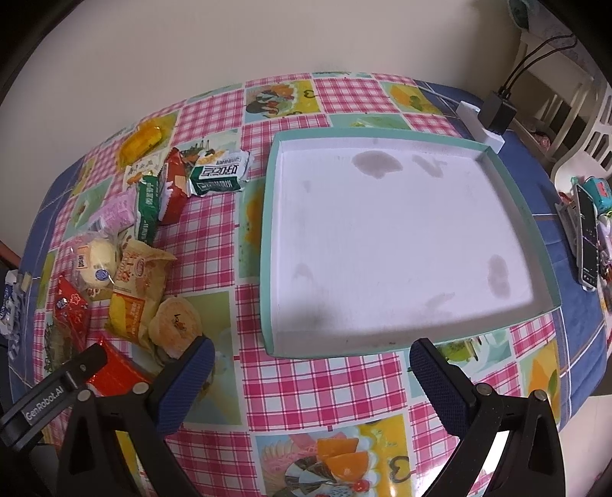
- How far does the camera sit from the charger @ (485,118)?
- Seen from the camera, the charger @ (485,118) lies at a depth of 0.241 meters.
- Camera-to-round pastry @ (176,323) range?
- In camera coordinates, the round pastry @ (176,323) has a depth of 0.157 meters.
- I'd like the distance from the camera to the spot at (307,386).
- In camera coordinates, the spot at (307,386) has a depth of 0.163 meters.
- Work out how far the white tray @ (397,336) is from the round pastry @ (176,323).
- The distance separating the white tray @ (397,336) and the round pastry @ (176,323) is roughly 0.174 meters.
- Farther one, the white tray @ (397,336) or the spot at (199,281)?
- Of the white tray @ (397,336) and the spot at (199,281), the one sitting further away is the spot at (199,281).
